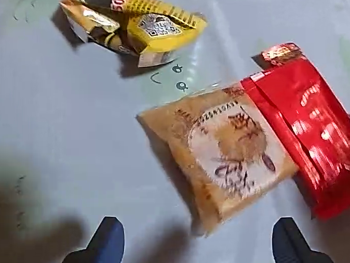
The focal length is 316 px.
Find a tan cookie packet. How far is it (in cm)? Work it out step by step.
Pixel: (222, 150)
Edges: (189, 95), (252, 203)
Size in the image = sqrt((252 - 189)^2 + (203 - 95)^2) = 125 px
True size ≈ 7.6 cm
Depth = focal length * true size / size in the image = 316 * 7.6 / 125 = 19.2 cm
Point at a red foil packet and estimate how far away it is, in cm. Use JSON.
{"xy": [315, 133], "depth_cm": 20.2}
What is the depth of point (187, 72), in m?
0.222
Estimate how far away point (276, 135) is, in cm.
20.2
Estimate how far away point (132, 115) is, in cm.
19.6
